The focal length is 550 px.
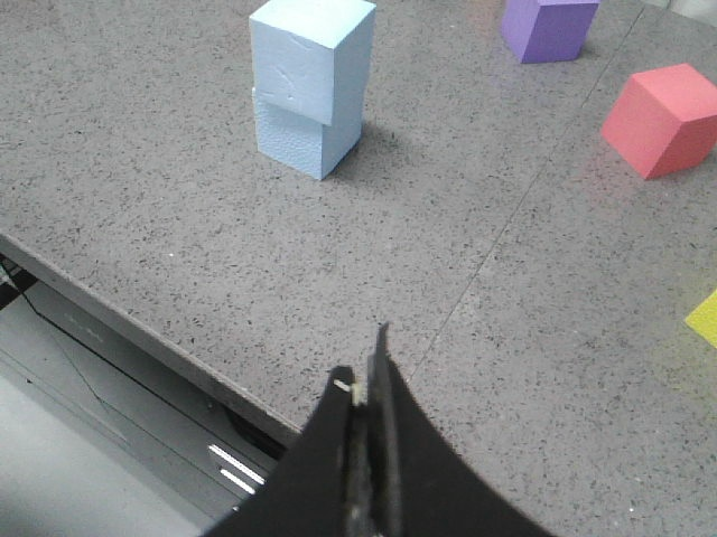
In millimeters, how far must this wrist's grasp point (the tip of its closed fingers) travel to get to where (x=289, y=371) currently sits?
217

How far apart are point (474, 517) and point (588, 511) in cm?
27.4

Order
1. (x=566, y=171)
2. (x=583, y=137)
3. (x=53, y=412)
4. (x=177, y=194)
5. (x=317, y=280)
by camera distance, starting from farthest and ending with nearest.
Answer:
(x=53, y=412) > (x=583, y=137) > (x=566, y=171) > (x=177, y=194) > (x=317, y=280)

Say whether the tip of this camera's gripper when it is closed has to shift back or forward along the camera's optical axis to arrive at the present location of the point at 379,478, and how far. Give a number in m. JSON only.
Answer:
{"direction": "back", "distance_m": 0.027}

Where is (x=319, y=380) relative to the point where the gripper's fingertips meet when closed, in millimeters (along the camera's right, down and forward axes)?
(-24, 42, 208)

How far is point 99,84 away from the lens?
0.473 m

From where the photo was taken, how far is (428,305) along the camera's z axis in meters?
0.363

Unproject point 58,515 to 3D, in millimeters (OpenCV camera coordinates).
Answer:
(-557, 489, 1046)

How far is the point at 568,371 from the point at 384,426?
11.30 inches

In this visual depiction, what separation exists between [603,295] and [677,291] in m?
0.055

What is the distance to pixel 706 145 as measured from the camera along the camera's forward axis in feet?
1.475

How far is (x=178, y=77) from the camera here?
0.488m

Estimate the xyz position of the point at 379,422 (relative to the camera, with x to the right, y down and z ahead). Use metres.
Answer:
(0.004, 0.028, 0.091)

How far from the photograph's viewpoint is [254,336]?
0.339 meters

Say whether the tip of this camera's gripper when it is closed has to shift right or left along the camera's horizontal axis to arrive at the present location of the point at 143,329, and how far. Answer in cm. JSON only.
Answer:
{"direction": "left", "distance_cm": 13.1}

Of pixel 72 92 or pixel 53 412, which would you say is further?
pixel 53 412

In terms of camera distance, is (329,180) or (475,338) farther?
(329,180)

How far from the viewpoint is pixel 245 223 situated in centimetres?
39.4

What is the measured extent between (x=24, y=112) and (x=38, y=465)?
3.000 ft

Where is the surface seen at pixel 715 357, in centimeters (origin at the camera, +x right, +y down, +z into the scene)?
(23.0, 6.5, 35.6)

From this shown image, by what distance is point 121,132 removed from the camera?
440mm

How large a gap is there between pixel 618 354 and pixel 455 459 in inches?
12.41

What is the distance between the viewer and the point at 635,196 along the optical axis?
17.36 inches

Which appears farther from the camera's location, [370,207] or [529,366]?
[370,207]

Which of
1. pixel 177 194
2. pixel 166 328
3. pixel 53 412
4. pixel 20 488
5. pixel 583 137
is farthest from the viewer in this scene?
pixel 53 412

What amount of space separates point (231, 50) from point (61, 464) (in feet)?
3.147

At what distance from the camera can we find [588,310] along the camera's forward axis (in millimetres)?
371
